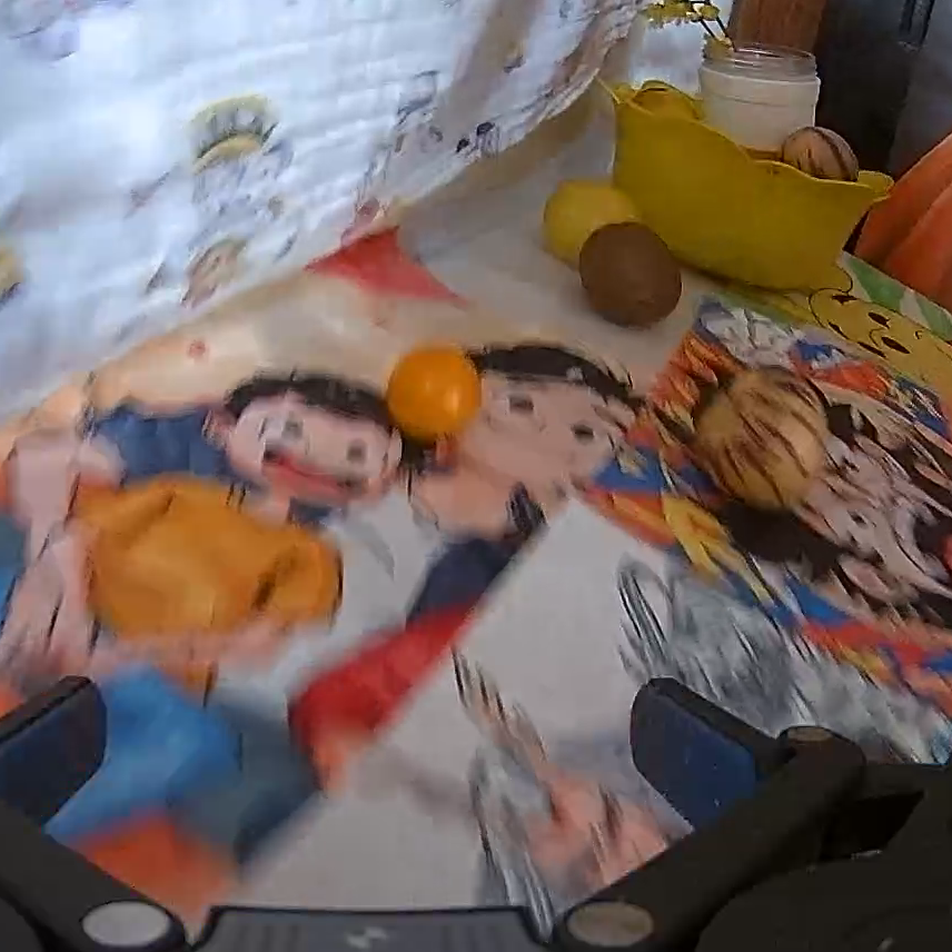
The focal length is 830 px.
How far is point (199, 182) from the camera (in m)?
0.215
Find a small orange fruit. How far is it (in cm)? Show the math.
Location: (432, 393)
Edge pixels: (386, 393), (481, 393)
Size in the image = 481 - 386 = 95 px
True size ~ 3.4 cm
Depth = focal length * true size / size in the image = 830 * 3.4 / 95 = 29.7 cm
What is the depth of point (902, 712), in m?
0.218
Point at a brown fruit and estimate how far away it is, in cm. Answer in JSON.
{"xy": [630, 273], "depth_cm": 39.9}
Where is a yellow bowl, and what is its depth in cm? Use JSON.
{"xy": [741, 217], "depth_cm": 45.5}
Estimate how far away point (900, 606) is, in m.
0.265
